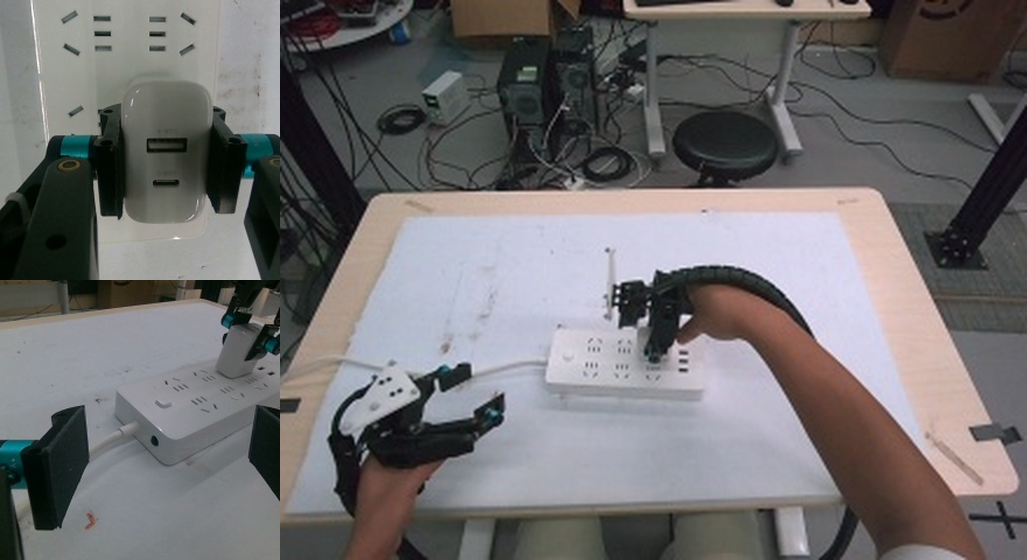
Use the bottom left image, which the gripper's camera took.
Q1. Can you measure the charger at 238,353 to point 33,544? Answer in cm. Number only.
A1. 24.9

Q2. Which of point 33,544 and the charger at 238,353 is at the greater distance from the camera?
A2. charger at 238,353

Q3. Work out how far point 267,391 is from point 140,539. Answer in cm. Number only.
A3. 20.3

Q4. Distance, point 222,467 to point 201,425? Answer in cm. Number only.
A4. 4.1

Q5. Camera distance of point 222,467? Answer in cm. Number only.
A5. 21.5

